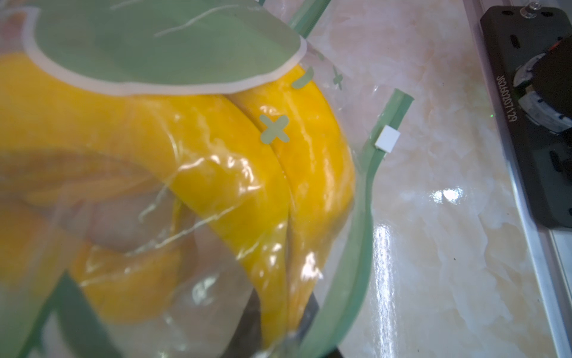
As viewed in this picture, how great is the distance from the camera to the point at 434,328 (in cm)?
12.4

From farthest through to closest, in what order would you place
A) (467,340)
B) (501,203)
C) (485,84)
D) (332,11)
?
(332,11) > (485,84) > (501,203) > (467,340)

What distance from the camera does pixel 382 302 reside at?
12.9 cm

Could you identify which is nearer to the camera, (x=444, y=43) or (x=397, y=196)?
(x=397, y=196)

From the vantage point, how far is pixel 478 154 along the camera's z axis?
6.22 inches

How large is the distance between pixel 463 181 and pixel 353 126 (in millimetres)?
91

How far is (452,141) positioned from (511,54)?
3.86 inches

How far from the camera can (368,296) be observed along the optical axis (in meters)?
0.13

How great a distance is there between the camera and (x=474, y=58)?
0.19m

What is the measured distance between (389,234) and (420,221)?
0.99 inches

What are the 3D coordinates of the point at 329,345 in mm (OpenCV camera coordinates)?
(14, 48, 60)

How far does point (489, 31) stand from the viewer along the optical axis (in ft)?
0.62

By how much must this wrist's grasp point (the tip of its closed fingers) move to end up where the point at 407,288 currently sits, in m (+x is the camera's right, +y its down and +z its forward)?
(0.082, 0.019, 0.036)

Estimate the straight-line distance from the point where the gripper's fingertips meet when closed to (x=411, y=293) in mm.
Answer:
94

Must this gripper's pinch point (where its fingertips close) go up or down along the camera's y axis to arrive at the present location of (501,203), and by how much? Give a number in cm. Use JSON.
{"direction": "up", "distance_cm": 3.1}

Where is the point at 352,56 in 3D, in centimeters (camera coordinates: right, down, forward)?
(6.7, -10.7, 19.2)

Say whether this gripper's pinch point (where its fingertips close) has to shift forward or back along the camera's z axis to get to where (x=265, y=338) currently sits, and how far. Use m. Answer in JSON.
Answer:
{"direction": "back", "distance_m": 0.024}

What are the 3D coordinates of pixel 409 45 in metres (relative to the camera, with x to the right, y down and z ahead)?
(0.123, -0.118, 0.194)

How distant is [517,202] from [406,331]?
0.397 ft

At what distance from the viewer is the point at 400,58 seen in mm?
189

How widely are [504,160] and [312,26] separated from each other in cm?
20.1

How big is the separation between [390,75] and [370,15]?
0.07 meters

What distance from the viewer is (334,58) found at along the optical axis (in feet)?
0.63

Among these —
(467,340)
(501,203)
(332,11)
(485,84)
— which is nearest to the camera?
(467,340)

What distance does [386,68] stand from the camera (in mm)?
187

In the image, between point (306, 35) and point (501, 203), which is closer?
point (501, 203)
